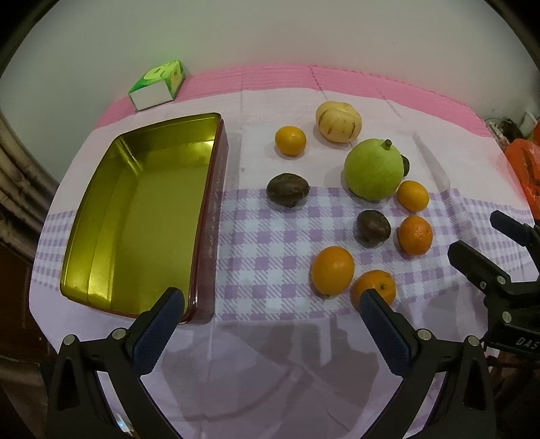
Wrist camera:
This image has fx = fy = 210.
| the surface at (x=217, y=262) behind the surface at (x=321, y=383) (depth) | 5.2 centimeters |
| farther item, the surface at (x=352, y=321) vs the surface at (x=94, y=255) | the surface at (x=94, y=255) |
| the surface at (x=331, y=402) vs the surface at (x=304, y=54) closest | the surface at (x=331, y=402) |
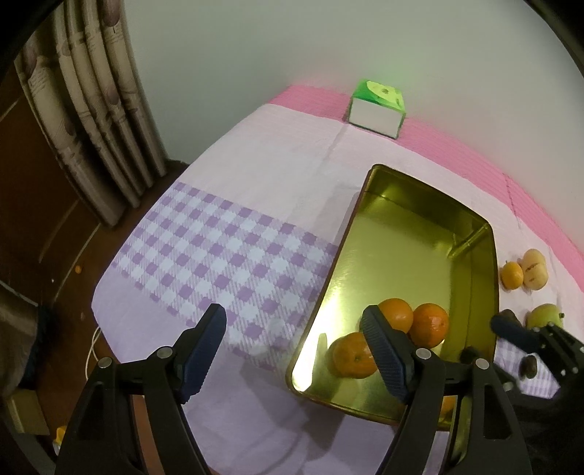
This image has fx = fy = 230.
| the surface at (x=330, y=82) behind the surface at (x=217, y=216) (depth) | 16.9 centimeters |
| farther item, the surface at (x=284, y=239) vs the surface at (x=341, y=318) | the surface at (x=284, y=239) |
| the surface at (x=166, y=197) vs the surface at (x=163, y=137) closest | the surface at (x=166, y=197) |
